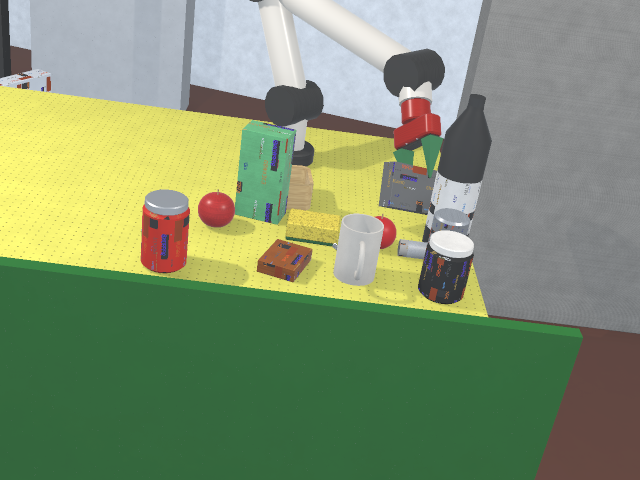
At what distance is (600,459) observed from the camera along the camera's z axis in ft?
7.937

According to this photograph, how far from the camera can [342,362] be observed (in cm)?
104.9

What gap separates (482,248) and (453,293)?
150.7 cm

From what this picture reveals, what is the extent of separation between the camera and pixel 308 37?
4.601 m

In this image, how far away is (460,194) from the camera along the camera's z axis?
1.567 metres

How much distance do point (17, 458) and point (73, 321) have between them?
251mm

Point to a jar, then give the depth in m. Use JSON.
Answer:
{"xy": [446, 267], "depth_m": 1.420}

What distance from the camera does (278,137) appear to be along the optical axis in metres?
1.561

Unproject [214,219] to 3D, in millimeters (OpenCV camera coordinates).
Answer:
(-199, -39, 1563)

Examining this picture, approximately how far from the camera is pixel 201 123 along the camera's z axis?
2.074 m

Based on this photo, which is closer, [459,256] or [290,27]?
[459,256]

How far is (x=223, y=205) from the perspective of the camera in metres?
1.563

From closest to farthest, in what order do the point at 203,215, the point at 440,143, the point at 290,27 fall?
the point at 203,215
the point at 440,143
the point at 290,27

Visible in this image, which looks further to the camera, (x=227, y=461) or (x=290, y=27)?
(x=290, y=27)

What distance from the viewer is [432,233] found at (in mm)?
1508

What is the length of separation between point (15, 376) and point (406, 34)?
146.73 inches

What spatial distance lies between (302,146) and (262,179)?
0.331 meters

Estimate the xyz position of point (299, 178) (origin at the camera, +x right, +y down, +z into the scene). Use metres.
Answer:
(-0.044, -0.133, 1.787)
